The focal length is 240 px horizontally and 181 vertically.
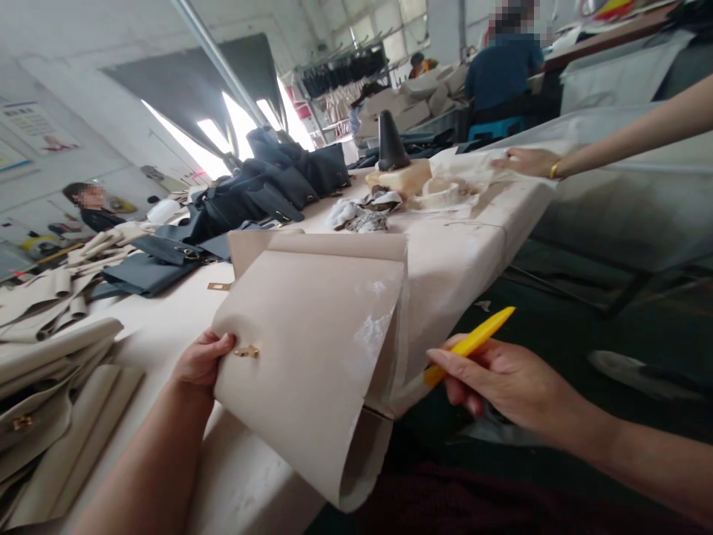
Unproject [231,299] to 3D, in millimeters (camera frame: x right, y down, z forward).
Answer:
(-149, 51, 267)

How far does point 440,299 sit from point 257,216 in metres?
0.869

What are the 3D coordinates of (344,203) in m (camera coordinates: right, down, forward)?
(-0.032, -0.217, 0.610)

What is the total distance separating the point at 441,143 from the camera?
1.211 m

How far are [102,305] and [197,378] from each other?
2.630 ft

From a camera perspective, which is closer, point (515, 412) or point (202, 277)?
point (515, 412)

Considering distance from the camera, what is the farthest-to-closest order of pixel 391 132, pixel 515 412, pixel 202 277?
pixel 202 277 > pixel 391 132 > pixel 515 412

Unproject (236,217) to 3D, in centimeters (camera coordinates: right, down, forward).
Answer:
(-45.8, -25.7, 86.4)

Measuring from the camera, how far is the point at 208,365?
9.94 inches

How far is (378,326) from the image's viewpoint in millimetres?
211

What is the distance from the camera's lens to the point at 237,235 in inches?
15.86

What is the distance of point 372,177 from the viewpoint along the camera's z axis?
57.6 centimetres

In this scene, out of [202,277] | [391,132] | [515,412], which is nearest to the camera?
[515,412]

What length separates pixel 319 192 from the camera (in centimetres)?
92.6

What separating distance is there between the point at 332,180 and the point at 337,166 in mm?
63

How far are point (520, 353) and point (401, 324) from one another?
0.134m

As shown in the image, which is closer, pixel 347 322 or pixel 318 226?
pixel 347 322

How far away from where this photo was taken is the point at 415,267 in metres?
0.399

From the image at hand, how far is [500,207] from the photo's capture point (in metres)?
0.481

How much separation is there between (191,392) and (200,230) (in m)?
0.915

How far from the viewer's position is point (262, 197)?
67.0 cm

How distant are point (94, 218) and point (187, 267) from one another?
2219 millimetres

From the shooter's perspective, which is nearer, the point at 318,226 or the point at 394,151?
the point at 394,151
